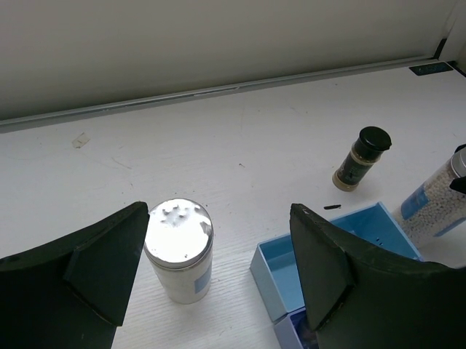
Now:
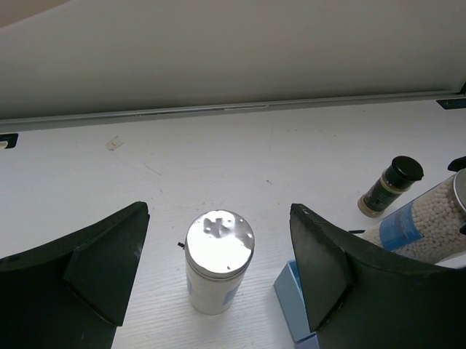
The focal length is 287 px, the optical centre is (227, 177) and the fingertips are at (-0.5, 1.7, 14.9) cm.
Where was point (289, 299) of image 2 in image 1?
[264, 280]
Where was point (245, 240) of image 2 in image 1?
[203, 226]
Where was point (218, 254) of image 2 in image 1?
[176, 243]
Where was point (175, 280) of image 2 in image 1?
[150, 273]
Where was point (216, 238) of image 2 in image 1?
[172, 228]
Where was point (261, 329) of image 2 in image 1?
[240, 313]
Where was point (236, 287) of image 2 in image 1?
[204, 274]
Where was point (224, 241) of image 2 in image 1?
[181, 230]
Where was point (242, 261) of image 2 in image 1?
[200, 248]
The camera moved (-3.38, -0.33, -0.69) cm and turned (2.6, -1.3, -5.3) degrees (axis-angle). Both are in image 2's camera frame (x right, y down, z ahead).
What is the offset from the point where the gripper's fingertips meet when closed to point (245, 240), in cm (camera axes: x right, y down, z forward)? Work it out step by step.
In image 1: (203, 226)
Lens distortion: small
With the camera's turn undone = (203, 226) rotated by (-2.6, 1.3, 5.3) degrees = (204, 237)
Disparity in x = 204 - 245 = -41 px
Pixels from centre = 204 - 227 = -23 px
Depth = (focal length × move right - pixels from centre × move ahead) / disparity = (287 × (-3.38) - (-23) × (-0.69)) / (-41) = (-970.06 - 15.87) / (-41) = -985.93 / (-41) = 24.0 cm
Right of the camera = (x - centre x) × depth / focal length = (245 - 227) × 24.0 / 287 = 1.5 cm
Down from the camera = (y - centre y) × depth / focal length = (240 - 177) × 24.0 / 287 = 5.3 cm
Offset = (right, down, depth) - fingertips = (1.5, 5.3, 24.0) - (-0.5, 1.7, 14.9) = (2.0, 3.6, 9.1) cm
Between the fingers? no
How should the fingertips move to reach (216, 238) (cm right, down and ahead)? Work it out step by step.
In image 1: (172, 228)
Lens distortion: small
With the camera's turn undone = (172, 228) rotated by (-2.6, 1.3, 5.3) degrees = (173, 236)
Disparity in x = 173 - 216 = -43 px
Pixels from centre = 173 - 227 = -54 px
Depth = (focal length × move right - pixels from centre × move ahead) / disparity = (287 × (-3.38) - (-54) × (-0.69)) / (-43) = (-970.06 - 37.26) / (-43) = -1007.32 / (-43) = 23.4 cm
Right of the camera = (x - centre x) × depth / focal length = (216 - 227) × 23.4 / 287 = -0.9 cm
Down from the camera = (y - centre y) × depth / focal length = (238 - 177) × 23.4 / 287 = 5.0 cm
Offset = (right, down, depth) - fingertips = (-0.9, 5.0, 23.4) - (-0.5, 1.7, 14.9) = (-0.4, 3.3, 8.5) cm
Between the fingers? no
